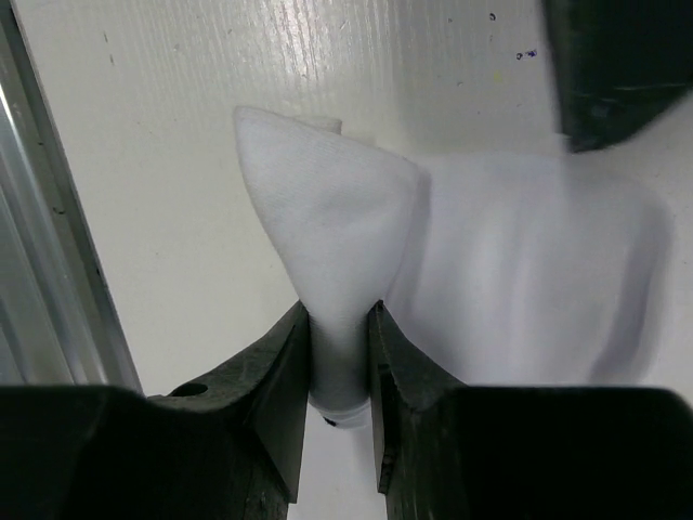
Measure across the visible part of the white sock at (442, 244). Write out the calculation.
True span ≈ 12.8 cm
Endpoints: (286, 269), (667, 209)
Apparent span = sqrt((667 - 286)^2 + (269 - 209)^2) = 386 px
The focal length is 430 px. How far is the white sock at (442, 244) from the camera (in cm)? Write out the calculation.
Distance from the camera = focal length * true span / apparent span = 430 * 12.8 / 386 = 14.3 cm
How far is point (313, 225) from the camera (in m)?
0.125
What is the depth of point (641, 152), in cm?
13.8
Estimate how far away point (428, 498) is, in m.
0.049
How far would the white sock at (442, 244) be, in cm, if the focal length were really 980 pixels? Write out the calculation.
Distance from the camera = focal length * true span / apparent span = 980 * 12.8 / 386 = 32.5 cm
